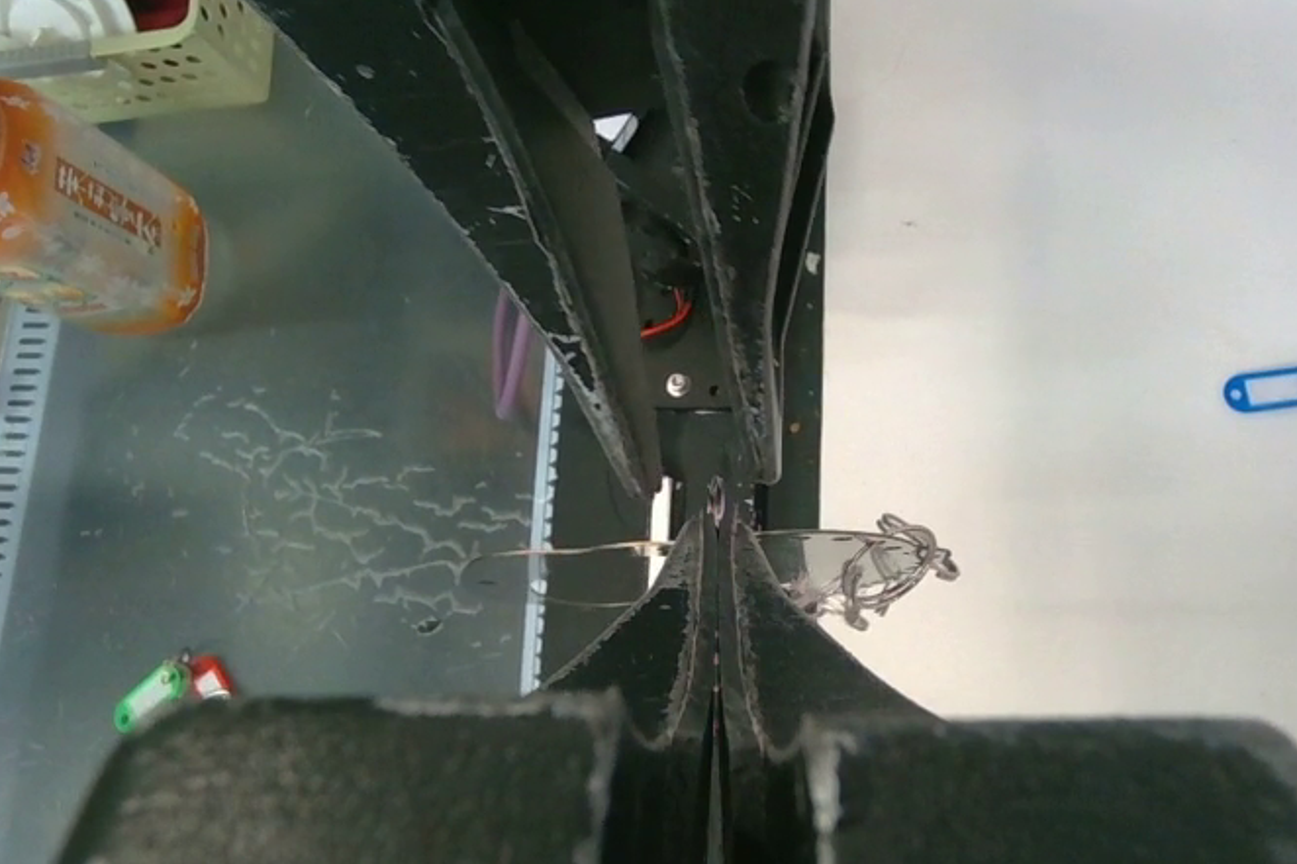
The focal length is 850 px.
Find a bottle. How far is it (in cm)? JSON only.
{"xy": [36, 212], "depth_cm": 41.4}
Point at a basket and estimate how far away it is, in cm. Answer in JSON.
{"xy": [191, 65], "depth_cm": 51.6}
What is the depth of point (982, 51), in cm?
51.8
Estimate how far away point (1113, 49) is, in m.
0.509
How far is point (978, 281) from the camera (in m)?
0.491
